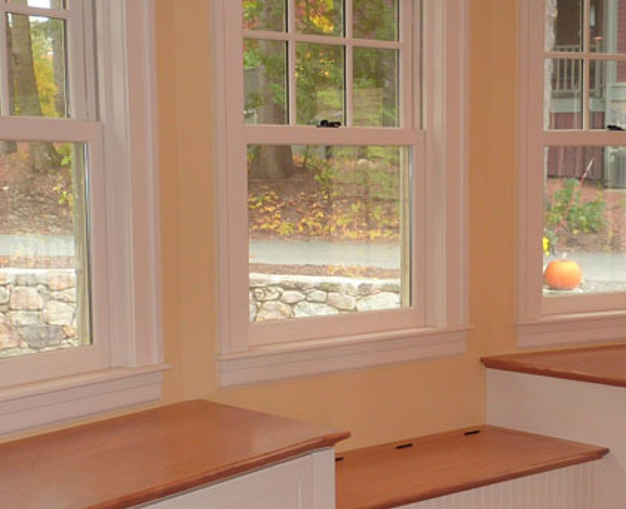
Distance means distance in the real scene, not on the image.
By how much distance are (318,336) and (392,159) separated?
2.09 feet

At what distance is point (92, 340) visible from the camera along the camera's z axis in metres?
3.19

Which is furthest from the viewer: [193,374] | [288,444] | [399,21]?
[399,21]

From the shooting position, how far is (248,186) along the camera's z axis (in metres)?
3.61

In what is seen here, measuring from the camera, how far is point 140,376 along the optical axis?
10.5 feet

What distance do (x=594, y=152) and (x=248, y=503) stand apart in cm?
233

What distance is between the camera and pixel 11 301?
2.96m

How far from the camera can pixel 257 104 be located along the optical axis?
3.62 metres

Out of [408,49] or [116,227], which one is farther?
[408,49]

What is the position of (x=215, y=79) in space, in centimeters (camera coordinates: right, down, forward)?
(-27, -48, 345)

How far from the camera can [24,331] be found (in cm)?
300

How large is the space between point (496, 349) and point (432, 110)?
2.79 ft

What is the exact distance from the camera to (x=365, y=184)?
12.9 feet

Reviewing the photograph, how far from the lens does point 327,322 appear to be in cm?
383

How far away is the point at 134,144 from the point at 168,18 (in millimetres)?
373

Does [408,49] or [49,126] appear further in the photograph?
[408,49]

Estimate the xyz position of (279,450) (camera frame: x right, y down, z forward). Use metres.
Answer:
(-0.07, 0.44, 2.76)

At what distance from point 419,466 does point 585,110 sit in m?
1.55

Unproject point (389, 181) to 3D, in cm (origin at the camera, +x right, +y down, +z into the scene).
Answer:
(24, -23, 401)

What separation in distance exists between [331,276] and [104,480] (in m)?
1.51

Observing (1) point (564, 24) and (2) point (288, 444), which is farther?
(1) point (564, 24)

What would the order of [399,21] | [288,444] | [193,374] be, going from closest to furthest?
[288,444] → [193,374] → [399,21]

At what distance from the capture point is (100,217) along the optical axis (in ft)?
10.4
